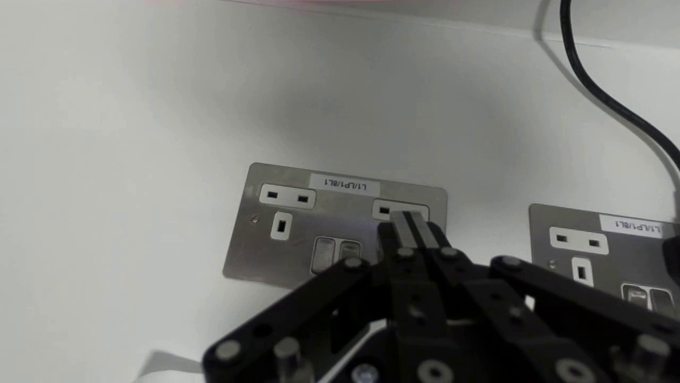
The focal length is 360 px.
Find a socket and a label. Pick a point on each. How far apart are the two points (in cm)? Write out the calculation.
Socket: pixel (567, 238), depth: about 25.2 cm
Label: pixel (322, 181), depth: about 26.6 cm
Difference in the image plane: about 17.5 cm
Depth difference = 26.6 - 25.2 = 1.4 cm
Total distance = sqrt(difference in the image plane^2 + depth difference^2) = sqrt(17.5^2 + 1.4^2) = 17.6 cm
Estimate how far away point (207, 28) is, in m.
0.321
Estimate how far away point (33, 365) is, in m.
0.218
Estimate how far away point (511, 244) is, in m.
0.251
